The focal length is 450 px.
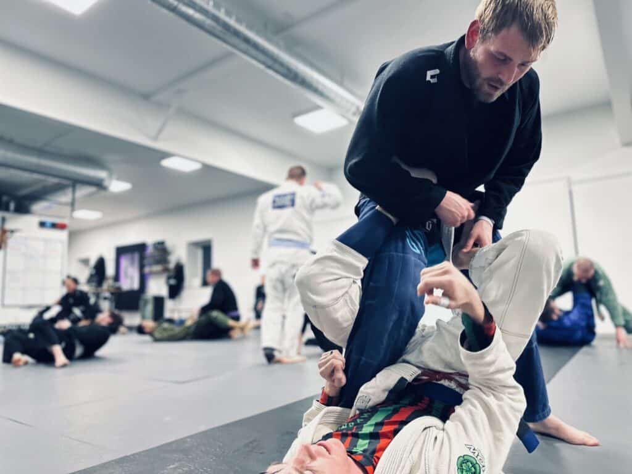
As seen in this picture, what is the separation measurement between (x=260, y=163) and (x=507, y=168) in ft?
21.2

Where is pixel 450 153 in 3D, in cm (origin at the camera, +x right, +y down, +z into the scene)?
(35, -22, 119)

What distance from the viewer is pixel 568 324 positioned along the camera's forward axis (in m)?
4.18

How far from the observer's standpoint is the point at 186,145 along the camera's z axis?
21.0 ft

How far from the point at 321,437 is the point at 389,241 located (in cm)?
53

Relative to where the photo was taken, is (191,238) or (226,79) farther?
(191,238)

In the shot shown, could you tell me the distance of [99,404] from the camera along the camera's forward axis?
2.12 metres

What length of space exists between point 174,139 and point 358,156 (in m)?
5.57

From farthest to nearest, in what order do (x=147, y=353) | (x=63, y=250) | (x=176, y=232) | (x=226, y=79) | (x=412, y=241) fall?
(x=176, y=232) > (x=63, y=250) > (x=226, y=79) > (x=147, y=353) > (x=412, y=241)

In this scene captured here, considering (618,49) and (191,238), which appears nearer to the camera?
(618,49)

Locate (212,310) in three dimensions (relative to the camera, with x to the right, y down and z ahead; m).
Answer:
(-1.42, 1.00, 6.18)

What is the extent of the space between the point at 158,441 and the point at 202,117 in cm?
572

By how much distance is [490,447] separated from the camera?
883 mm

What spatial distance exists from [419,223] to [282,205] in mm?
2746

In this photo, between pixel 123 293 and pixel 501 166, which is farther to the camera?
pixel 123 293

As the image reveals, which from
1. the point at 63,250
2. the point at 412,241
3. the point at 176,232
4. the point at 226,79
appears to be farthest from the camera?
the point at 176,232

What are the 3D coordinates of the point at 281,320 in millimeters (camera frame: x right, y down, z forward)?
(-282, 676, 3664)

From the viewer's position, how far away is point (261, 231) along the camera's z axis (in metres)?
4.06

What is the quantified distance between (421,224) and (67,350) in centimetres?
372

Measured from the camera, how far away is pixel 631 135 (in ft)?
19.3

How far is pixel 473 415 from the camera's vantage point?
2.91ft

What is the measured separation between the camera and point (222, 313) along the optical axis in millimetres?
6180

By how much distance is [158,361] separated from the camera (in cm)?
379
